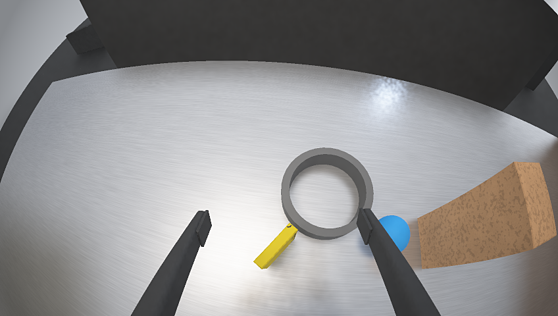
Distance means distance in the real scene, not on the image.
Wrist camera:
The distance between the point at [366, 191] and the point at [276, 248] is 10.8 cm.
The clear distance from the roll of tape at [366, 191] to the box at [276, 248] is 0.9 cm.
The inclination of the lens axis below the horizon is 62°.
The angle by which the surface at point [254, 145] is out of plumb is 90°.
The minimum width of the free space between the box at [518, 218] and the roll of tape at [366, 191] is 6.6 cm.
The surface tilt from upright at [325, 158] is 0°.
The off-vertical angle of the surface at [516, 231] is 0°.
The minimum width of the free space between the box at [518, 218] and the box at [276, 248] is 14.0 cm.
